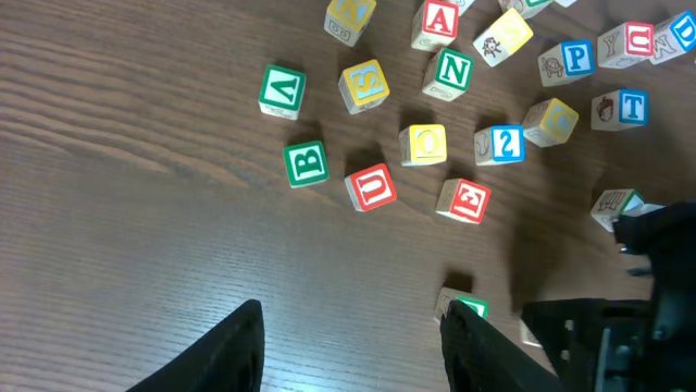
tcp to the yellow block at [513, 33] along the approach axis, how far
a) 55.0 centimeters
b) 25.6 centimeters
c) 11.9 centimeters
b) 25.6 centimeters
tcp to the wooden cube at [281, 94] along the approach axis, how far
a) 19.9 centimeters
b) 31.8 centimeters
a) 19.9 centimeters
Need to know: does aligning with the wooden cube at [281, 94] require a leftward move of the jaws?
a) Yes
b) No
a) Yes
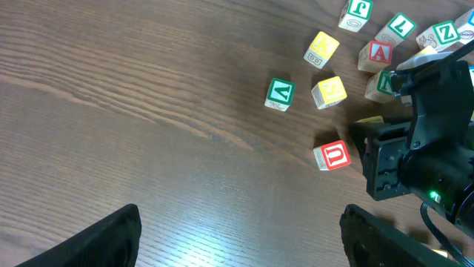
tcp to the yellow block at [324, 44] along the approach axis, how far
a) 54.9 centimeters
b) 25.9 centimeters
b) 25.9 centimeters
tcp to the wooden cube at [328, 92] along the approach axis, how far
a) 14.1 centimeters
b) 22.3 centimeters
b) 22.3 centimeters
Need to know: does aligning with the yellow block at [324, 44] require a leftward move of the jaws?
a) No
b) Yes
a) No
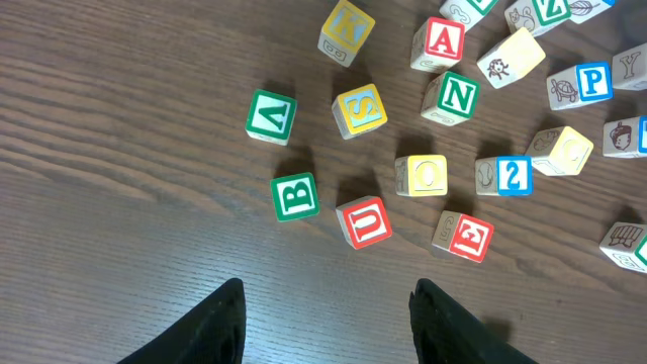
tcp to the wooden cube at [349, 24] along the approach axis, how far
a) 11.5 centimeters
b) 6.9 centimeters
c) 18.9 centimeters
c) 18.9 centimeters
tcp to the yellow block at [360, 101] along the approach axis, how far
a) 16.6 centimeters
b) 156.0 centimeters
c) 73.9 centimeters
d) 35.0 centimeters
a) 16.6 centimeters
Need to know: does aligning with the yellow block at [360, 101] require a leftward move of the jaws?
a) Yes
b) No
b) No
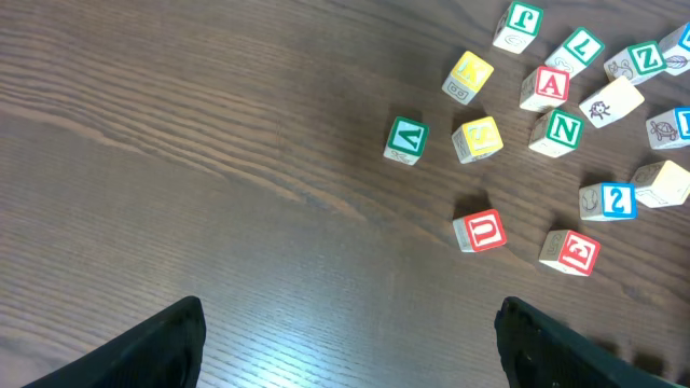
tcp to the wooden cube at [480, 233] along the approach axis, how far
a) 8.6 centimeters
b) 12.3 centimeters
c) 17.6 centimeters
c) 17.6 centimeters
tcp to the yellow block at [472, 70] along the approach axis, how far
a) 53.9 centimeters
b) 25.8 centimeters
b) 25.8 centimeters
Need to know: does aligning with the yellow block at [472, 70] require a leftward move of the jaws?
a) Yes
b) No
b) No
